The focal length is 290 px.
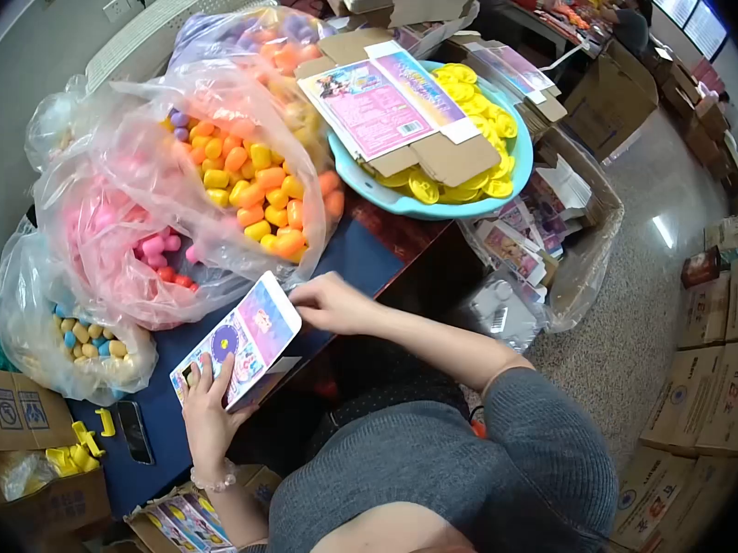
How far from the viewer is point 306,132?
394 mm

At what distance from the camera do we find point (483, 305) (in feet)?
1.954

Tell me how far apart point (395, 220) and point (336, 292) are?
0.215 m

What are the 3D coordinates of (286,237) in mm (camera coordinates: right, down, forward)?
(-127, -60, 428)

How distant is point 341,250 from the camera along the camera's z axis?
0.490m

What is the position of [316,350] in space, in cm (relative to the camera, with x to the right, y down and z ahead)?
(-8.5, 12.1, 44.7)

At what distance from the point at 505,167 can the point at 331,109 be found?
0.267 metres

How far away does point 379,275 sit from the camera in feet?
1.561

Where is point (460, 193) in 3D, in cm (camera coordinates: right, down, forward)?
(12.9, -11.6, 37.6)

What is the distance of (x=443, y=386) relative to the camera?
19.88 inches

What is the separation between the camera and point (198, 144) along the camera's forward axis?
422 mm

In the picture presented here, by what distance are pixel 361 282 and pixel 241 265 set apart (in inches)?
7.69

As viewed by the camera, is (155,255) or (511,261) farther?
(511,261)

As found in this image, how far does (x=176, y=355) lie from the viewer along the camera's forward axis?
44.4 cm

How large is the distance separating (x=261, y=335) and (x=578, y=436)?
370 mm

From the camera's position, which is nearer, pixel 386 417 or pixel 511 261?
pixel 386 417

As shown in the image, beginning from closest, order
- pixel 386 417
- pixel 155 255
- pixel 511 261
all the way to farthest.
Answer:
pixel 386 417 < pixel 155 255 < pixel 511 261

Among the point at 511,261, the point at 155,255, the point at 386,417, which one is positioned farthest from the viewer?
the point at 511,261

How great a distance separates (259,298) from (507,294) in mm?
519

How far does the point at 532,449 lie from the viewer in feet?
0.555

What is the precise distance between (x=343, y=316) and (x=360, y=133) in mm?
235

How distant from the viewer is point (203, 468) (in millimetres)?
266
